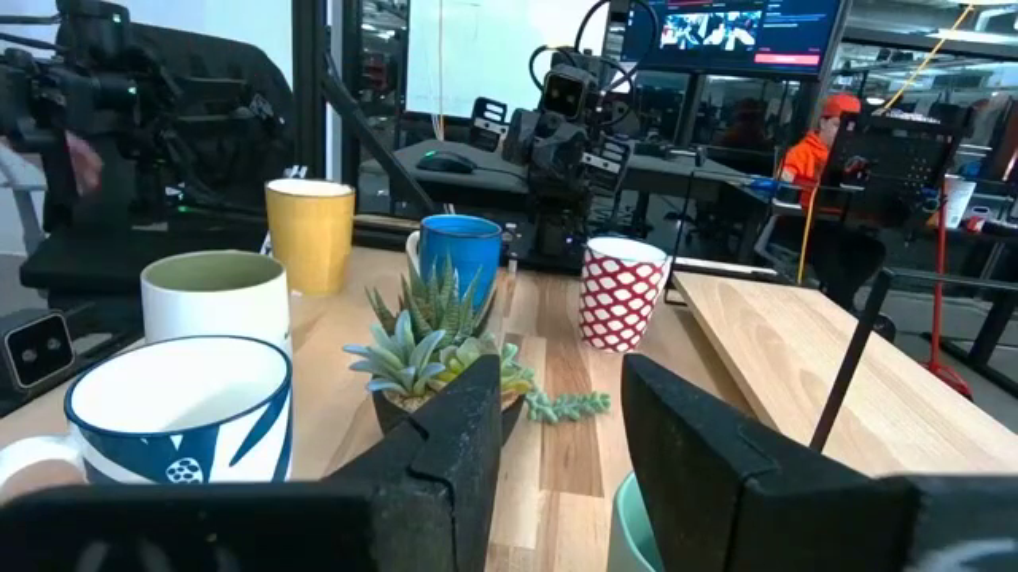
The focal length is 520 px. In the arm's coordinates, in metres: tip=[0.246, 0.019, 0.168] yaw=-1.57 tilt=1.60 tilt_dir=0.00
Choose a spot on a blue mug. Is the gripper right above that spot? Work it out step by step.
Blue mug: at (462, 237)
Spot straight below the gripper: below the image
Gap right in the image ≈ -0.058 m
Gap up in the image ≈ 0.404 m
Image right, in the arm's axes = (cos(yaw), sin(yaw)) = (cos(-1.57), sin(-1.57)) = (0.001, -1.000)
Image up, in the arm's axes = (-sin(yaw), cos(yaw)) = (1.000, 0.001)
Move = gap right × image right + gap up × image up = -0.058 × (0.001, -1.000) + 0.404 × (1.000, 0.001) = (0.404, 0.058) m
Target = tip + move = (0.246, 0.019) + (0.404, 0.058) = (0.650, 0.077) m
Distance to move = √(0.404² + 0.058²) = 0.408 m
Lined up (within 0.02 m)? 0.408 ≥ 0.02, so no
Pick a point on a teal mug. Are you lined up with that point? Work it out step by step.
Teal mug: at (630, 542)
Spot straight below the gripper: below the image
Gap right in the image ≈ 0.041 m
Gap up in the image ≈ 0.047 m
Image right, in the arm's axes = (cos(yaw), sin(yaw)) = (cos(-1.57), sin(-1.57)) = (0.001, -1.000)
Image up, in the arm's axes = (-sin(yaw), cos(yaw)) = (1.000, 0.001)
Move = gap right × image right + gap up × image up = 0.041 × (0.001, -1.000) + 0.047 × (1.000, 0.001) = (0.047, -0.041) m
Target = tip + move = (0.246, 0.019) + (0.047, -0.041) = (0.293, -0.022) m
Distance to move = √(0.047² + (-0.041)²) = 0.062 m
Lined up (within 0.02 m)? 0.062 ≥ 0.02, so no
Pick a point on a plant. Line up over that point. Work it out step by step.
Plant: at (398, 363)
Spot straight below the gripper: below the image
Gap right in the image ≈ -0.068 m
Gap up in the image ≈ 0.173 m
Image right, in the arm's axes = (cos(yaw), sin(yaw)) = (cos(-1.57), sin(-1.57)) = (0.001, -1.000)
Image up, in the arm's axes = (-sin(yaw), cos(yaw)) = (1.000, 0.001)
Move = gap right × image right + gap up × image up = -0.068 × (0.001, -1.000) + 0.173 × (1.000, 0.001) = (0.173, 0.068) m
Target = tip + move = (0.246, 0.019) + (0.173, 0.068) = (0.419, 0.087) m
Distance to move = √(0.173² + 0.068²) = 0.186 m
Lined up before the move (within 0.02 m)? 0.186 ≥ 0.02, so no
